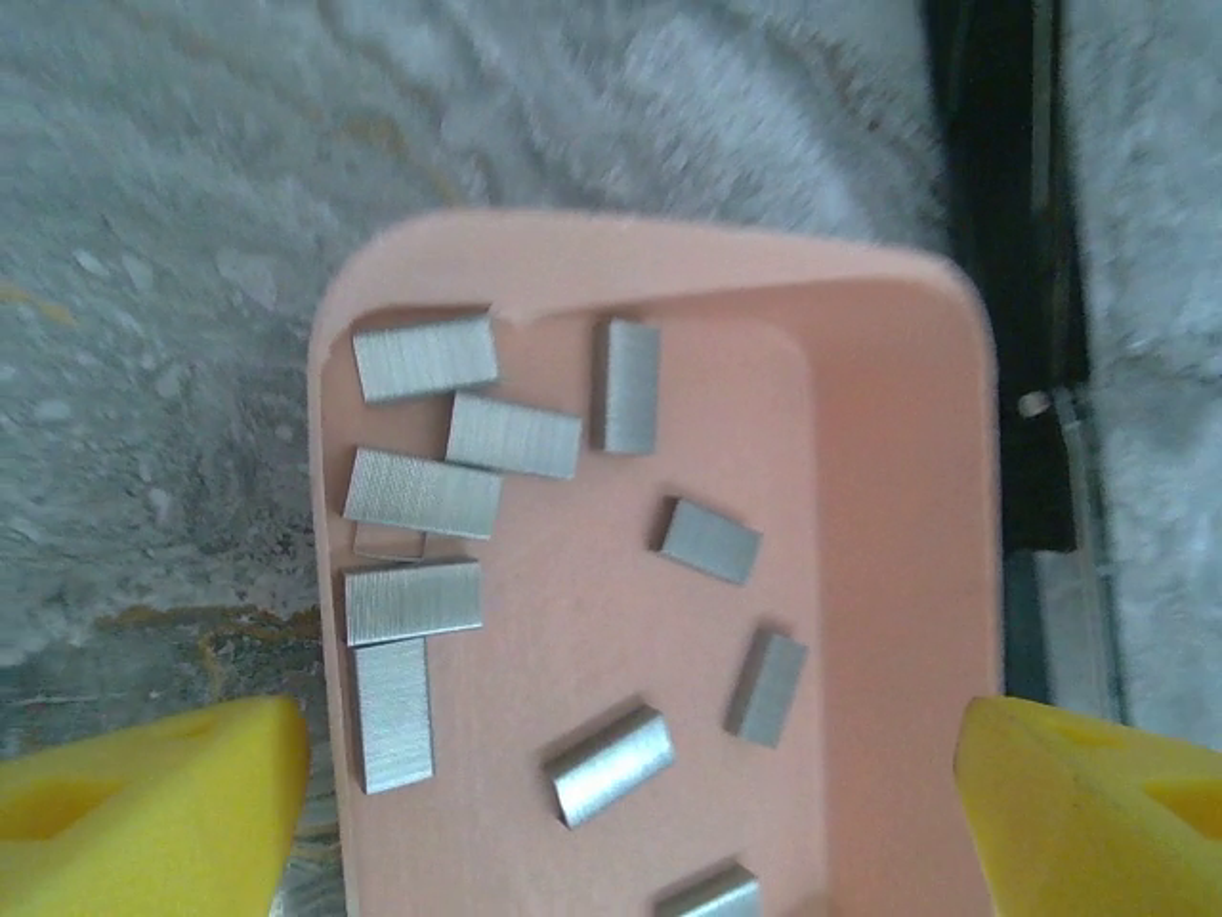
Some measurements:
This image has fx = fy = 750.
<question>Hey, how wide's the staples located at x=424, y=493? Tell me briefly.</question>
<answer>Around 12mm, I'd say.</answer>
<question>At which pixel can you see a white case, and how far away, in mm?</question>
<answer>I can't find the white case in this picture.</answer>
